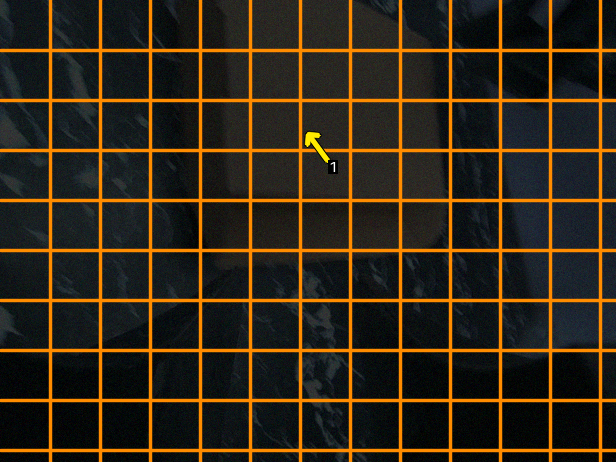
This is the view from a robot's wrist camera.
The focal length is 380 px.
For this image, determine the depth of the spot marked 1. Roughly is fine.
~11 in
